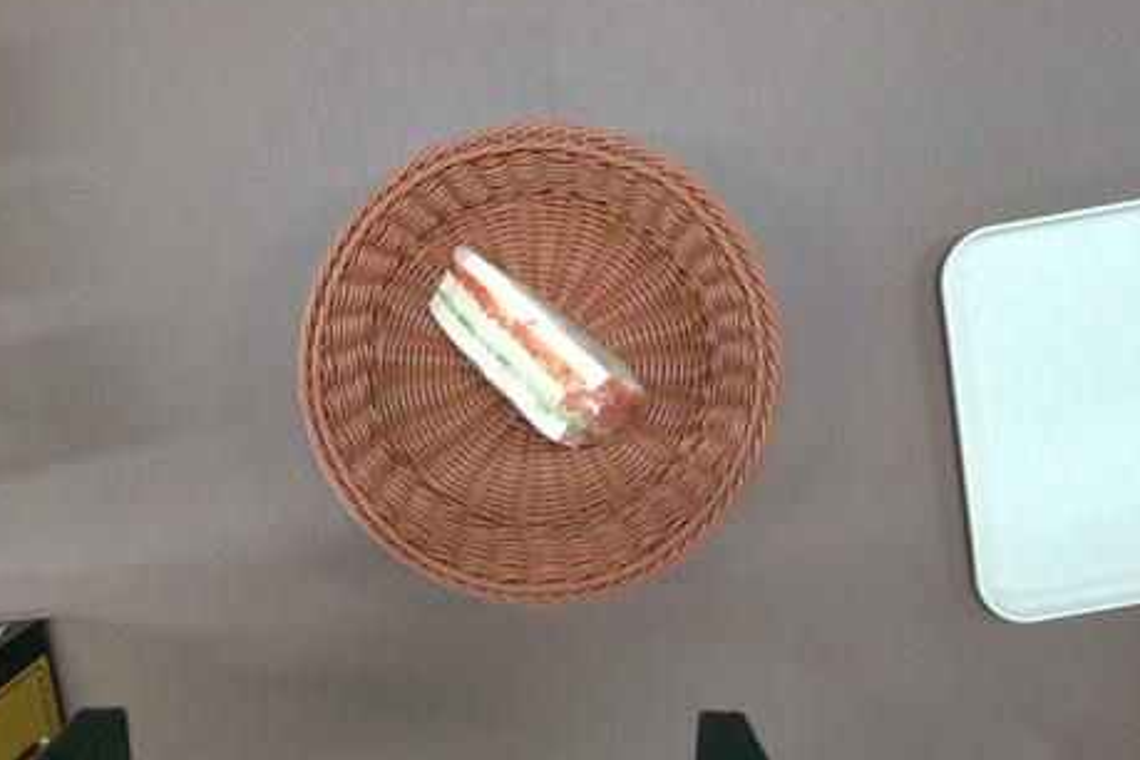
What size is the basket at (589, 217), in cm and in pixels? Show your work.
Physical size: about 29.3 cm
Edges: (475, 595), (607, 132)
Size in the image = sqrt((607 - 475)^2 + (595 - 132)^2) = 481 px
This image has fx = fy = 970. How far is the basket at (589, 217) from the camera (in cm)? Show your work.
Distance = focal length * physical size / size in the image = 970 * 29.3 / 481 = 59.1 cm
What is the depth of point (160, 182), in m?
0.63
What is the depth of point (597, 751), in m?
0.67
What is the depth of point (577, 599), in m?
0.60
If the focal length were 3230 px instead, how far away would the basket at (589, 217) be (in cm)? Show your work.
Distance = focal length * physical size / size in the image = 3230 * 29.3 / 481 = 196.8 cm
